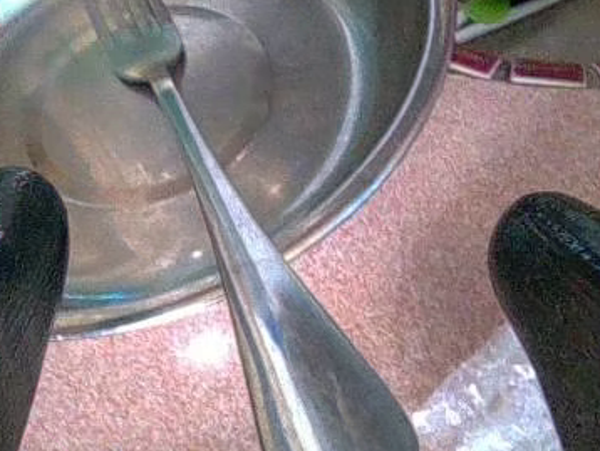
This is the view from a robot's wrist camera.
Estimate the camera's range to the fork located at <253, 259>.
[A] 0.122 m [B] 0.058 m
[A]

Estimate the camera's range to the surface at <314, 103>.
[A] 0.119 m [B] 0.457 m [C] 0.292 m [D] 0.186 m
[D]

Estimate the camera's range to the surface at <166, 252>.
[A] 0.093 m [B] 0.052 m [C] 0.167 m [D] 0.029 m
[C]

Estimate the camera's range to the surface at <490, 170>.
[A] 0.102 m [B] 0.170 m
[B]

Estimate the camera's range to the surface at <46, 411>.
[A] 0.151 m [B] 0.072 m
[A]

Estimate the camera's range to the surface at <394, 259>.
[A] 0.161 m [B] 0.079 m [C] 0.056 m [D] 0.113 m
[A]

